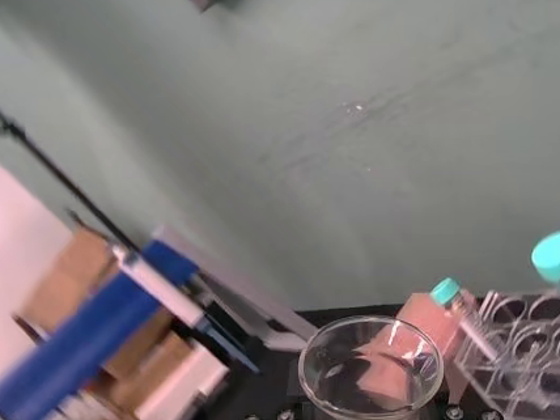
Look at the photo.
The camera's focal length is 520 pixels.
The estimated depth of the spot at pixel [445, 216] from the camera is 909 millimetres.
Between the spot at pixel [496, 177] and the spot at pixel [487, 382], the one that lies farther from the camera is the spot at pixel [496, 177].
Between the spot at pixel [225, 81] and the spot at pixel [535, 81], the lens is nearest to the spot at pixel [535, 81].
